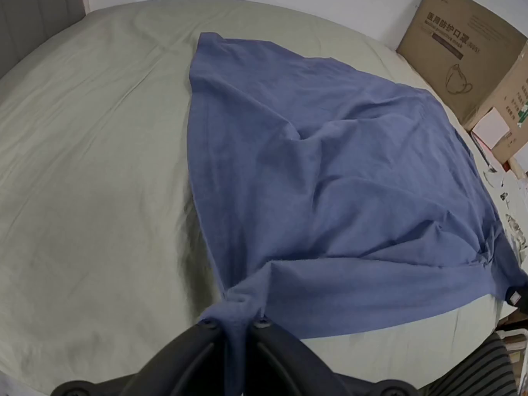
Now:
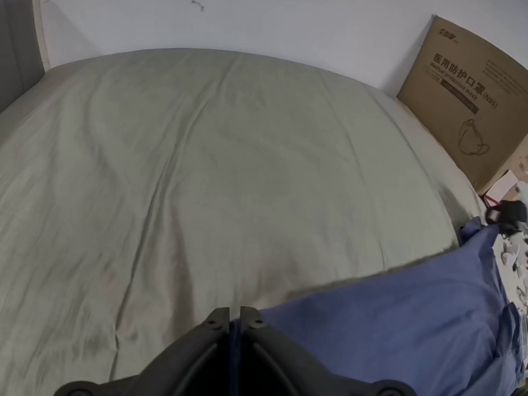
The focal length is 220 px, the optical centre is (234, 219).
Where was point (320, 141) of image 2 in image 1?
[295, 40]
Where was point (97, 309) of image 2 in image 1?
[134, 74]
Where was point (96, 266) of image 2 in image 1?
[138, 63]
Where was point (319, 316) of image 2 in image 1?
[267, 81]
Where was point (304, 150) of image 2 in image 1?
[280, 40]
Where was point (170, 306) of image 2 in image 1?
[178, 71]
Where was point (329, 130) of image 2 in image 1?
[306, 38]
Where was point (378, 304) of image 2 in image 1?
[319, 96]
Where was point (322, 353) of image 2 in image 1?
[268, 97]
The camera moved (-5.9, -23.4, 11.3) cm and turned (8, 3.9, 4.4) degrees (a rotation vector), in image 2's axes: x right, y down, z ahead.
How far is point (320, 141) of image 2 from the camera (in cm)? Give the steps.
Same point in image 1: (295, 40)
Lens distortion: too large to triangulate
Estimated depth ≈ 33.1 cm
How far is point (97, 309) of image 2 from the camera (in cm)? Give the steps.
Same point in image 1: (134, 74)
Lens distortion: too large to triangulate
Estimated depth ≈ 15.2 cm
